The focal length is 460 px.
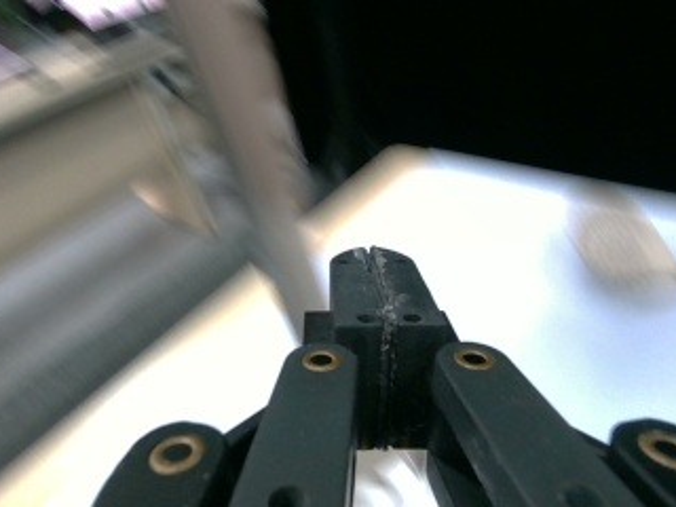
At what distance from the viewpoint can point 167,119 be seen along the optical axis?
163.7 cm

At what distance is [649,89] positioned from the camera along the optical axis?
1.038 meters

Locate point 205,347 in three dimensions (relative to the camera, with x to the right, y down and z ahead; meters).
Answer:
(-0.155, 0.111, 0.536)

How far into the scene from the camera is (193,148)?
1.756 m

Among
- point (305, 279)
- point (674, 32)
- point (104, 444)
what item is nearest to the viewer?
point (305, 279)

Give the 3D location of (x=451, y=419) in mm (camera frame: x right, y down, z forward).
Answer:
(17, 24, 67)

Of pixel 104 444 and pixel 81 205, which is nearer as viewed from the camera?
pixel 104 444

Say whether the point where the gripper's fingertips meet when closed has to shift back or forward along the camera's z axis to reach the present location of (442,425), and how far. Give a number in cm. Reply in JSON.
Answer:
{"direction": "back", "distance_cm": 3.9}

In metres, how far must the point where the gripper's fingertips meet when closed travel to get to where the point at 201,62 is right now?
0.119

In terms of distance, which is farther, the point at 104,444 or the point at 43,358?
the point at 43,358

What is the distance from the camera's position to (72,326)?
1676 mm

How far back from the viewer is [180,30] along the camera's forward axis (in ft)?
0.552

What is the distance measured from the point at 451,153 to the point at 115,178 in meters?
1.151

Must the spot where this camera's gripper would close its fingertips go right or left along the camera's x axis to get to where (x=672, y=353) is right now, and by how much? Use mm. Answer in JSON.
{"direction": "right", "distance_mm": 278}

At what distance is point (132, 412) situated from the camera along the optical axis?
1.577 feet

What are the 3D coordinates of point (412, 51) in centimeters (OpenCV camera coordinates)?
(22.4, -60.2, 137.0)

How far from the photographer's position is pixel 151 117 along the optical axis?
1.599 meters

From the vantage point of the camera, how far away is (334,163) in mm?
1657

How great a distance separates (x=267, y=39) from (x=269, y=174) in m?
1.358

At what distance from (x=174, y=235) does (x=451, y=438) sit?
6.889ft

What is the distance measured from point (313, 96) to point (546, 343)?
4.353 feet

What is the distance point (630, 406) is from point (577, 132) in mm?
1020

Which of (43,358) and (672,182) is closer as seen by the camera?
(672,182)

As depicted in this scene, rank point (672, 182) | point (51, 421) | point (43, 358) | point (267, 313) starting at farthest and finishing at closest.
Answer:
1. point (43, 358)
2. point (51, 421)
3. point (672, 182)
4. point (267, 313)

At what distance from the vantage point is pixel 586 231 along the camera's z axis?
1.512 ft

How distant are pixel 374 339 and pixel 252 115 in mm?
139

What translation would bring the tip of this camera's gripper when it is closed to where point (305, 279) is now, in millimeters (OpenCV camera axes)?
(-25, 6, 129)
